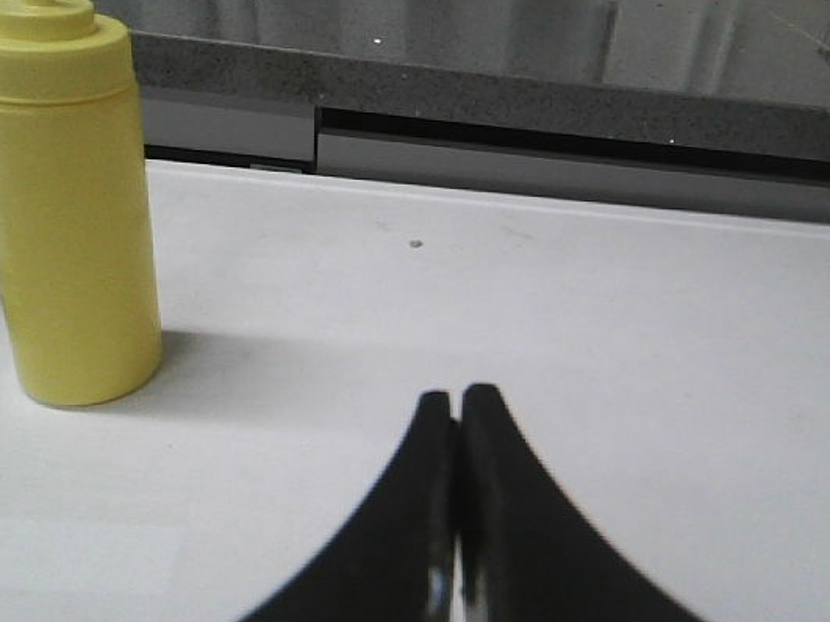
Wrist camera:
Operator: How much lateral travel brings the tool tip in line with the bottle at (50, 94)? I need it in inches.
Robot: 5.9 left
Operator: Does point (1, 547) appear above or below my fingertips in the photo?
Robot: below
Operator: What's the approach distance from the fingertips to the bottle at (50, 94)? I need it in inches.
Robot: 7.0
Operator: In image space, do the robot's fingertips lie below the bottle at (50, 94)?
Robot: yes
